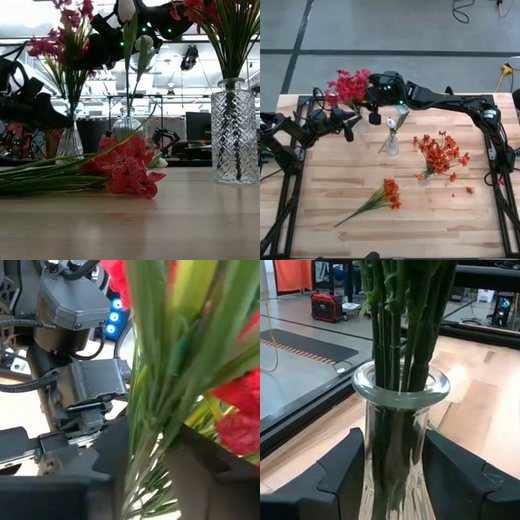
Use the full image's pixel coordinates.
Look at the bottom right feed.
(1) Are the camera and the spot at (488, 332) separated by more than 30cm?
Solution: Yes.
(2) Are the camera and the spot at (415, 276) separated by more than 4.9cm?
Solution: Yes.
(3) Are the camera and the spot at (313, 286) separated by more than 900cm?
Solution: No.
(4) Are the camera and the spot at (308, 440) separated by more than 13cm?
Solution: Yes.
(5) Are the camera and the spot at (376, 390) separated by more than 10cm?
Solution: No.
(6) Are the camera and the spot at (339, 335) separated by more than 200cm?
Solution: Yes.
